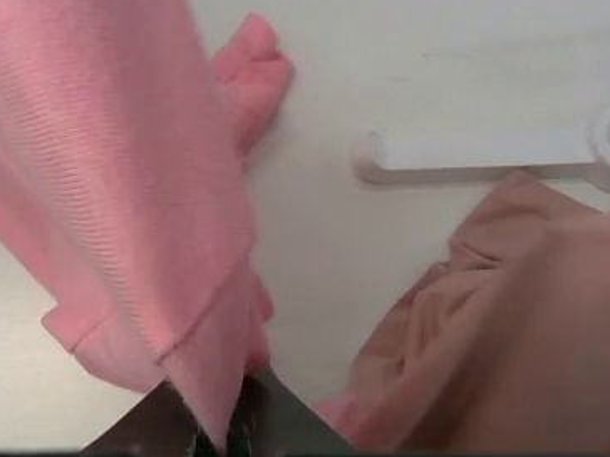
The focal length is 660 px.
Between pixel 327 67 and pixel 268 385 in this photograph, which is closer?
pixel 268 385

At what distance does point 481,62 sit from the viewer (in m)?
0.52

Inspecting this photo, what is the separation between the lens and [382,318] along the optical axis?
1.414ft

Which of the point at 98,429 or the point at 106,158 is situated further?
the point at 98,429

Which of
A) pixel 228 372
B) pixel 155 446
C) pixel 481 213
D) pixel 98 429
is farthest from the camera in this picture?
pixel 481 213

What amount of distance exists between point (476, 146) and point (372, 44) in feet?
0.41

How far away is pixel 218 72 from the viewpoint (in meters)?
0.49

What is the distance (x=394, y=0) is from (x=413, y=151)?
0.15 meters

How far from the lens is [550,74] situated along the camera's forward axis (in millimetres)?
515

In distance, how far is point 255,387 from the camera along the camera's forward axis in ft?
0.34

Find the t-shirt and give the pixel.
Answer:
(57,131)

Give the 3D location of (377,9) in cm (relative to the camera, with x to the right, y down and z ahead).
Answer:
(5.7, -17.5, 53.9)

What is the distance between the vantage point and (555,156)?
462 mm

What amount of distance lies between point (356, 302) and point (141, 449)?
363mm

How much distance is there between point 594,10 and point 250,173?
30.0 cm

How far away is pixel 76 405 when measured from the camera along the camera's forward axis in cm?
40.0

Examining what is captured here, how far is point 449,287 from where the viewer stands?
0.41 metres

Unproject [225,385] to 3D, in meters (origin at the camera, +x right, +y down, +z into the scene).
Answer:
(-0.013, 0.025, 0.101)
